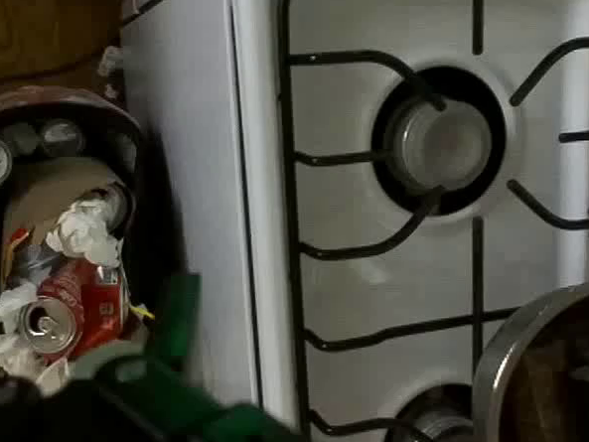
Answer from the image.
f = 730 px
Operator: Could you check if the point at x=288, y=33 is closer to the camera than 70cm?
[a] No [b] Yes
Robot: [b]
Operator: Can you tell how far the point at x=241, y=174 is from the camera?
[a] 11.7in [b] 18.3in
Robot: [b]
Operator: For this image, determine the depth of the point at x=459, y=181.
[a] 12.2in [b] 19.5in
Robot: [b]
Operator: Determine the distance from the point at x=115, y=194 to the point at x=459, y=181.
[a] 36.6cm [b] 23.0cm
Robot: [a]
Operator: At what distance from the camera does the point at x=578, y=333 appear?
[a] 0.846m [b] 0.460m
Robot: [b]
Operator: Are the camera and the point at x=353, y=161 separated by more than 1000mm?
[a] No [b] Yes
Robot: [a]
